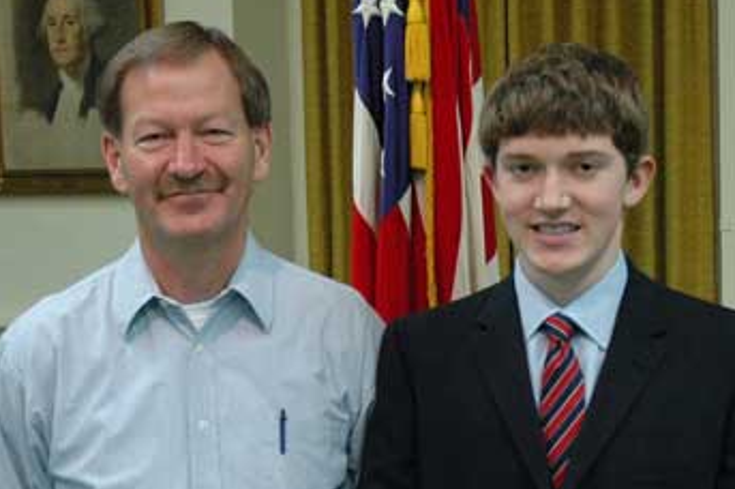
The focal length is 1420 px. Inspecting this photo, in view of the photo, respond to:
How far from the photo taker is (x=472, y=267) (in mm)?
2594

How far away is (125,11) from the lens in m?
4.78

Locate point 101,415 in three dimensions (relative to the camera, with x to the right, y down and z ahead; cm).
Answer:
(-33, 21, 179)

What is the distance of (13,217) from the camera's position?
5023mm

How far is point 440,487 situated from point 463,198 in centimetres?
97

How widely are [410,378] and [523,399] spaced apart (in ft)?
0.49

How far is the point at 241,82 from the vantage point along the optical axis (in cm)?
180

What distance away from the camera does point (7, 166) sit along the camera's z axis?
16.4 ft

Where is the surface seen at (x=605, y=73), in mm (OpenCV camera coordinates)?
(288, -206, 1708)

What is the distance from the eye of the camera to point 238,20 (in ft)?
15.0

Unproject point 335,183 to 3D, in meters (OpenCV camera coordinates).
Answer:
(-0.11, -0.20, 4.76)

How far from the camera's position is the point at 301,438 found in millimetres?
1780

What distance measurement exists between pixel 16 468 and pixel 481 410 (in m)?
0.66

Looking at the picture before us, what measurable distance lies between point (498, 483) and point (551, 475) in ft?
0.21

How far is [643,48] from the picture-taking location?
4.26 m

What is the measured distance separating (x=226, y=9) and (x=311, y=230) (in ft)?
2.54

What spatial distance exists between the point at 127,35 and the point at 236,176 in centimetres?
315

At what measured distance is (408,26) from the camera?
255 cm
